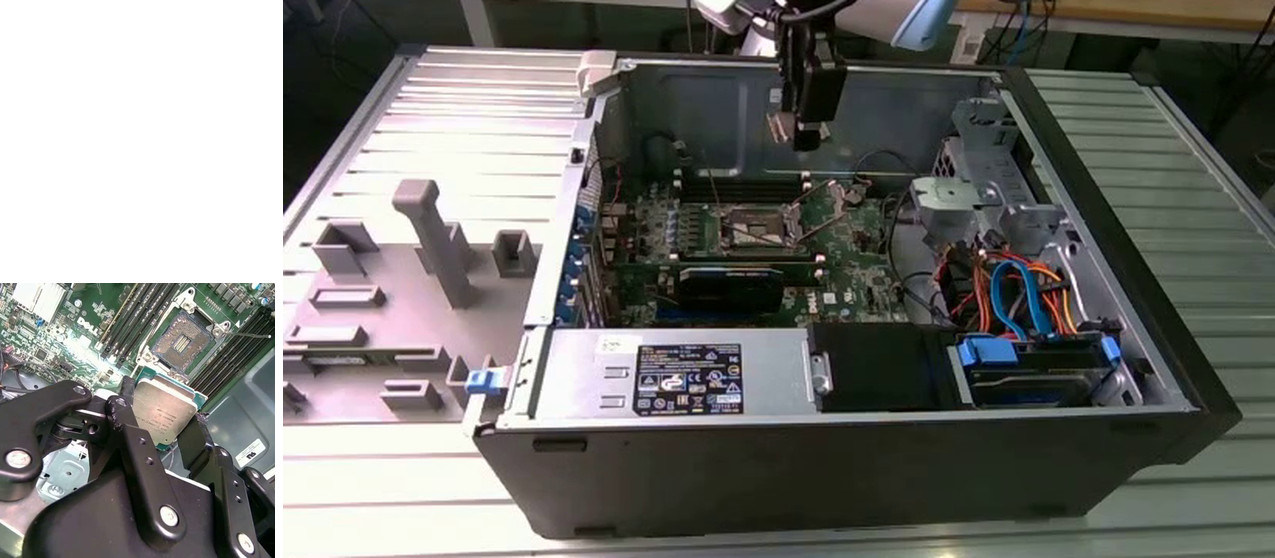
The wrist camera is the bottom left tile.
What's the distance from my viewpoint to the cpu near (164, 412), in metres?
0.148 metres
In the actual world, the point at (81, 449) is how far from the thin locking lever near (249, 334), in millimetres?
237 millimetres
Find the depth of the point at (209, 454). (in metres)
0.118 metres
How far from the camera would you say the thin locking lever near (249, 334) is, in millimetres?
257 millimetres
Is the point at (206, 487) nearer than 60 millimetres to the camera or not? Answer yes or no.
no
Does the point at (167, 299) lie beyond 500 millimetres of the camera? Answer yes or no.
no
